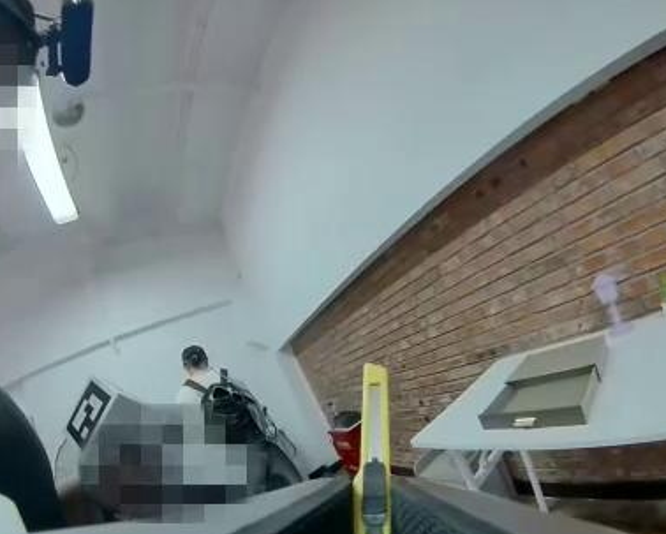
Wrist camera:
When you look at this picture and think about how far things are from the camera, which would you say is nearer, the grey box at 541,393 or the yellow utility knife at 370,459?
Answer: Closer: the yellow utility knife
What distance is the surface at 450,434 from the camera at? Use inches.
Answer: The surface at 450,434 sits about 19.9 inches away.
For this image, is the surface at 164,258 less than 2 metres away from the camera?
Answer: No.
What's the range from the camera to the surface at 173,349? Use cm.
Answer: The depth is 230.7 centimetres.
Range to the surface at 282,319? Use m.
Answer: About 2.266 metres.
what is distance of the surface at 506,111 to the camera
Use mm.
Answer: Roughly 676 millimetres.
